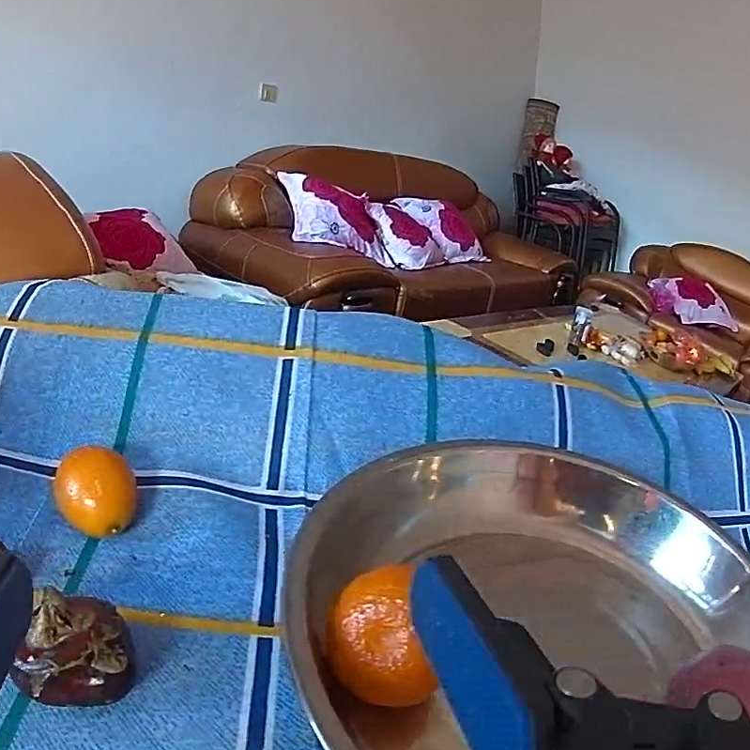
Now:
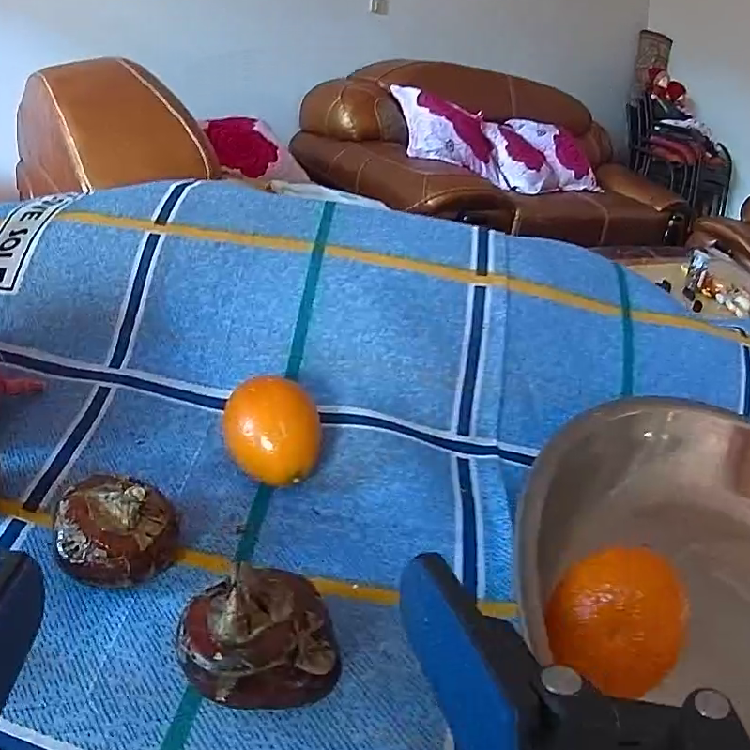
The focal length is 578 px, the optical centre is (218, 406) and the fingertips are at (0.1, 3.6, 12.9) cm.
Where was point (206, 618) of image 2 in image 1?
[26, 633]
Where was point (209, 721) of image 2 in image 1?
[34, 718]
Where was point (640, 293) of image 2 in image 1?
[447, 350]
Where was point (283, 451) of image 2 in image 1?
[99, 507]
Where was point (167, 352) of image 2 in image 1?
[16, 430]
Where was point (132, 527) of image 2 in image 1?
out of view
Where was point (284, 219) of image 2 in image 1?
[117, 312]
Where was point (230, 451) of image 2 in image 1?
[60, 510]
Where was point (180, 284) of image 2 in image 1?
[28, 372]
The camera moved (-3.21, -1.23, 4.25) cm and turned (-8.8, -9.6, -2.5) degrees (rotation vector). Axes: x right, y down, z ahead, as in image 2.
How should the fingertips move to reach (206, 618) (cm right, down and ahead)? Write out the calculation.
In image 1: (26, 633)
Lens distortion: too large to triangulate
Depth ~ 14.2 cm
Right of the camera ~ -0.3 cm
Down from the camera ~ 5.5 cm
Offset = (right, down, depth) - fingertips = (-0.3, 5.5, 14.2) - (0.1, 3.6, 12.9) = (-0.4, 1.9, 1.3) cm
Between the fingers? no
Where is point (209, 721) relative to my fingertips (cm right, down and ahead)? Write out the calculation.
In image 1: (34, 718)
Lens distortion: too large to triangulate
Depth ~ 14.0 cm
Right of the camera ~ -0.2 cm
Down from the camera ~ 8.5 cm
Offset = (right, down, depth) - fingertips = (-0.2, 8.5, 14.0) - (0.1, 3.6, 12.9) = (-0.3, 4.9, 1.1) cm
Between the fingers? no
